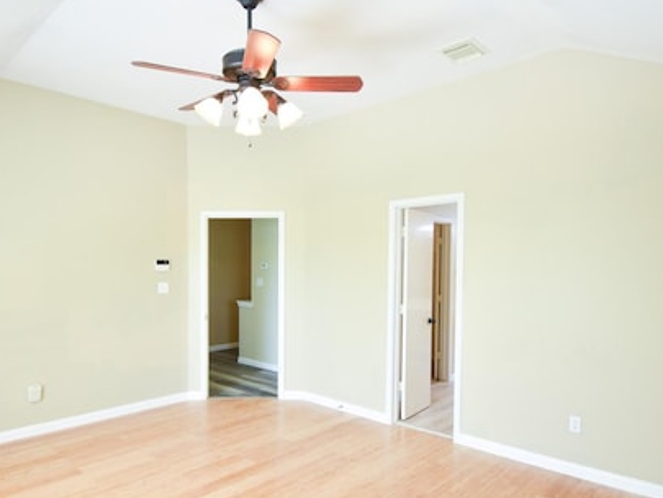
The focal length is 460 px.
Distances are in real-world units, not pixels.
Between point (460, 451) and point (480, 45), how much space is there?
312cm

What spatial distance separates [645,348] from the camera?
3171mm

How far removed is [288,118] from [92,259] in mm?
2656

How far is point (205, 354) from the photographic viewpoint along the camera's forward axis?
16.5 ft

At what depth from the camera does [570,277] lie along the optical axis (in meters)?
3.47

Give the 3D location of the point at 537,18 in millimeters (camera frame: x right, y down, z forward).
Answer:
(1257, -1405, 3052)

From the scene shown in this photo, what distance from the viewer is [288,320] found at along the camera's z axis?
5.14 m

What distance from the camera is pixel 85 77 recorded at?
3808 millimetres

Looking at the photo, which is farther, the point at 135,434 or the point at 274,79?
the point at 135,434

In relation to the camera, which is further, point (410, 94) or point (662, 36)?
point (410, 94)

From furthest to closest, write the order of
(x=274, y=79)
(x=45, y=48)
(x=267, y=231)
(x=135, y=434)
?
1. (x=267, y=231)
2. (x=135, y=434)
3. (x=45, y=48)
4. (x=274, y=79)

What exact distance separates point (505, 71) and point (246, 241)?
560 centimetres

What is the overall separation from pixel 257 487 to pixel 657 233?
10.3 feet

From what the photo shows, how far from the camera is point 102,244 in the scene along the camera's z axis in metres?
4.35

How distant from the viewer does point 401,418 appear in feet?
14.8

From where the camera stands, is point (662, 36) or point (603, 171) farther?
point (603, 171)

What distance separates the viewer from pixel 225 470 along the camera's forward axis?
3270 millimetres

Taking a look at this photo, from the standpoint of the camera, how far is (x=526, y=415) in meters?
3.61

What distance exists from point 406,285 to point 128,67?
3.09 meters

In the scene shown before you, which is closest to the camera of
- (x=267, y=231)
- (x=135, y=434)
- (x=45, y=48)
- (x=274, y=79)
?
(x=274, y=79)

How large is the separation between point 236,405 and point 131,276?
177cm

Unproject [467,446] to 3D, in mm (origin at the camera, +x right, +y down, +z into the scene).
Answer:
(1131, 1673, 3867)

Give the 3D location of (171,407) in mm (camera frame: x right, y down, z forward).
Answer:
(-1736, 1708, 4728)
